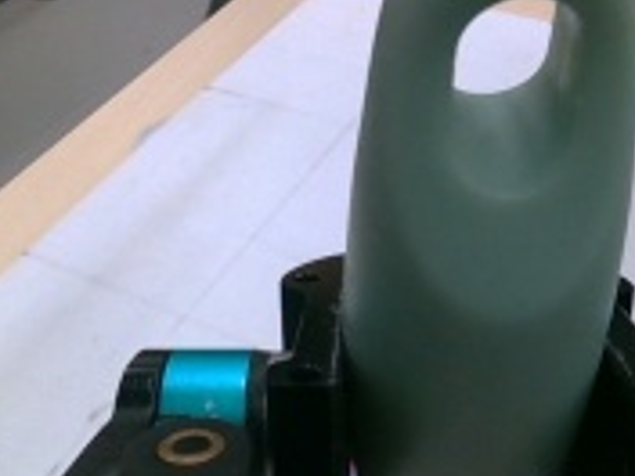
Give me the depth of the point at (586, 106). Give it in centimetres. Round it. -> 7 centimetres.
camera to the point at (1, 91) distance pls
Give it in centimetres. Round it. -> 187 centimetres.
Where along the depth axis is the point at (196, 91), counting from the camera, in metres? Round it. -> 0.65 metres.
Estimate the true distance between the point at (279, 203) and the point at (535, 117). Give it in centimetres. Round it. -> 46 centimetres.
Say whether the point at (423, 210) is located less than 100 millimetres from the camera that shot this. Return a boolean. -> True
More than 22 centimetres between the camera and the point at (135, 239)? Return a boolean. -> True
